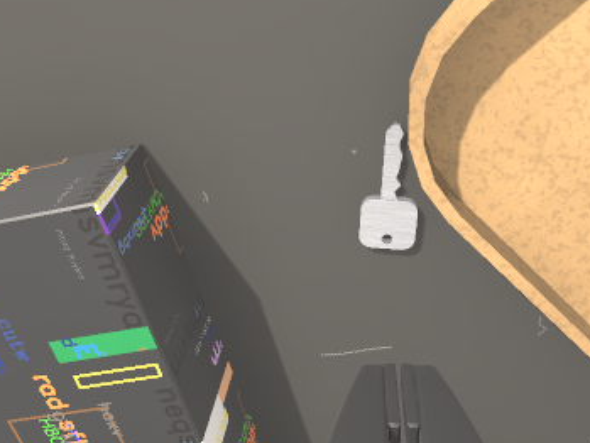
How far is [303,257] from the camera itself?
0.911 feet

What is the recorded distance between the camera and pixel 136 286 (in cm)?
24.1

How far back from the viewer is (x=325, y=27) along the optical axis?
232mm

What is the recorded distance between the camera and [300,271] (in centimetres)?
28.1

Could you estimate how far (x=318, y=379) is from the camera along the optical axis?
0.307m

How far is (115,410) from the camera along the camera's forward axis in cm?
26.7

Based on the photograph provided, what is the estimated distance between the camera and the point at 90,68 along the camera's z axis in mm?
250

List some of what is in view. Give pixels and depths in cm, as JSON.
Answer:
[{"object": "key", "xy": [389, 205], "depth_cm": 25.8}, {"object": "box", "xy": [29, 389], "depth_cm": 26.7}]

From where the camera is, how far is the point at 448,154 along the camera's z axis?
0.804 ft
